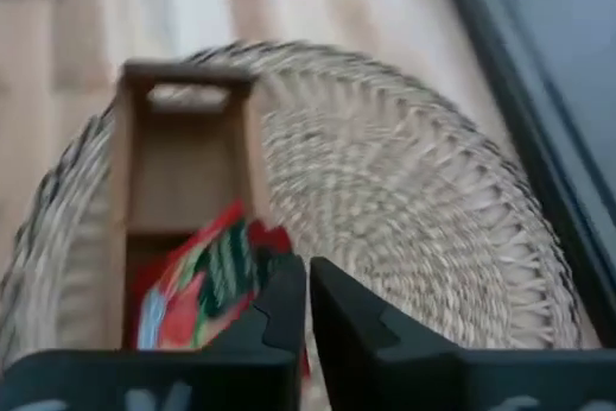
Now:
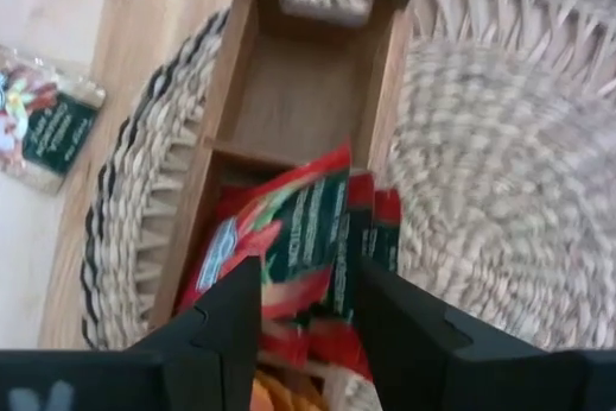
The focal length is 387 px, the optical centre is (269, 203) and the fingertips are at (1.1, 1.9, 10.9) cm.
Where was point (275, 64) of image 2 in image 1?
[159, 153]
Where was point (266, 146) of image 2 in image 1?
[169, 219]
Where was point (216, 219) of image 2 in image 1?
[139, 294]
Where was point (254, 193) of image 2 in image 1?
[169, 260]
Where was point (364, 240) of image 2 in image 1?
[270, 268]
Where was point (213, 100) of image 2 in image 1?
[115, 191]
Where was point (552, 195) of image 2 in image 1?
[389, 208]
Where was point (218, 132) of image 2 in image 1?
[127, 216]
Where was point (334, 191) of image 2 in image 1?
[238, 238]
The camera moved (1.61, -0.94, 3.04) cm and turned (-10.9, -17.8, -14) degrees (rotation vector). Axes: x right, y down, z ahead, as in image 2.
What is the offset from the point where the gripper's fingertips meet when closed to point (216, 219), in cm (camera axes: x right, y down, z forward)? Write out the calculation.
Same point in image 1: (139, 294)
Lens distortion: small
With the camera's turn undone = (139, 294) rotated by (10.9, 17.8, 14) degrees = (256, 199)
Shift in x = 256 − 216 = 40 px
Pixels from centre = 256 − 269 = -13 px
Depth = (focal length × move right − pixels from centre × move ahead) / shift = (387 × 1.61 − (-13) × 3.04) / 40 = (623.07 − (-39.52)) / 40 = 662.59 / 40 = 16.6 cm
Right of the camera = (x − centre x) × depth / focal length = (216 − 269) × 16.6 / 387 = -2.3 cm
Down from the camera = (y − centre y) × depth / focal length = (219 − 203) × 16.6 / 387 = 0.7 cm
From the fingertips = (right, down, depth) − fingertips = (-2.3, 0.7, 16.6) − (1.1, 1.9, 10.9) = (-3.4, -1.2, 5.7) cm
Is that point where the fingertips would close? no
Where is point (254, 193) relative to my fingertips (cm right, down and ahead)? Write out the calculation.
Same point in image 1: (169, 260)
Lens distortion: small
With the camera's turn undone = (169, 260) rotated by (10.9, 17.8, 14) degrees = (289, 175)
Shift in x = 289 − 254 = 35 px
Pixels from centre = 289 − 269 = 20 px
Depth = (focal length × move right − pixels from centre × move ahead) / shift = (387 × 1.61 − 20 × 3.04) / 35 = (623.07 − 60.8) / 35 = 562.27 / 35 = 16.1 cm
Right of the camera = (x − centre x) × depth / focal length = (254 − 269) × 16.1 / 387 = -0.6 cm
Down from the camera = (y − centre y) × depth / focal length = (193 − 203) × 16.1 / 387 = -0.4 cm
From the fingertips = (right, down, depth) − fingertips = (-0.6, -0.4, 16.1) − (1.1, 1.9, 10.9) = (-1.7, -2.3, 5.2) cm
Is that point where the fingertips would close? no
